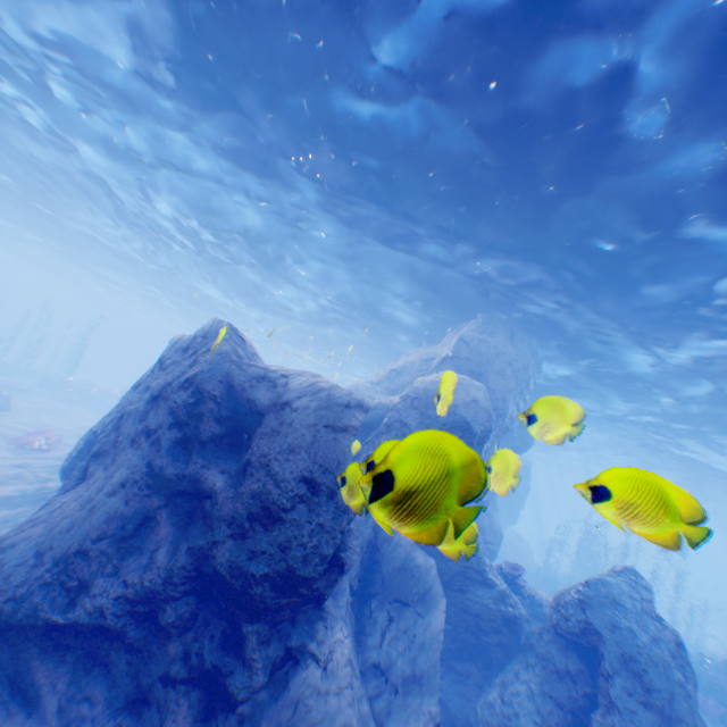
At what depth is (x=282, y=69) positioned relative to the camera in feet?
27.2

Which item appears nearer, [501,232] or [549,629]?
[549,629]

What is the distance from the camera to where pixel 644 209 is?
8289mm

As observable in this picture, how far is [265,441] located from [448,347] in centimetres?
1054

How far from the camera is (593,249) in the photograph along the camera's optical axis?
10.0 m

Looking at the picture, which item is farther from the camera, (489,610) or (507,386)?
(507,386)

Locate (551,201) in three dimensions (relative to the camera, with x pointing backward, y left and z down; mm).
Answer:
(-9016, -4663, -4015)

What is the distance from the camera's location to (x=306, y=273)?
1881 centimetres

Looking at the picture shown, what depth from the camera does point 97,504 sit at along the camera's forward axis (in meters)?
5.92

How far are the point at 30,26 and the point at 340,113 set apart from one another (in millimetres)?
8995

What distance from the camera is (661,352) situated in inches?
539

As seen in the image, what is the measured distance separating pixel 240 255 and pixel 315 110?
1205 centimetres

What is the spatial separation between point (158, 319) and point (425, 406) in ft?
198

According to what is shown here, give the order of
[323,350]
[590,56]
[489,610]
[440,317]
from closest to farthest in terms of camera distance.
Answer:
[590,56] < [489,610] < [440,317] < [323,350]

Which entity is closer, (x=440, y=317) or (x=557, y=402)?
(x=557, y=402)

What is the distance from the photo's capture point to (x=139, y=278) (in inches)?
1366

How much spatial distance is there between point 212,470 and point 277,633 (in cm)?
264

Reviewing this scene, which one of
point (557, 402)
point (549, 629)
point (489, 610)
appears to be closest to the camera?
point (557, 402)

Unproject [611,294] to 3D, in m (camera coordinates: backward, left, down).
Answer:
(-11.55, -7.89, -2.18)

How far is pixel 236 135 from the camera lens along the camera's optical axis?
10.9m

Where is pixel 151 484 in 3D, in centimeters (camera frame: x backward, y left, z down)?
(-612, 357, 204)

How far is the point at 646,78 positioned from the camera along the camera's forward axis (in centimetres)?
601

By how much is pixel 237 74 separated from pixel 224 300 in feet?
77.0
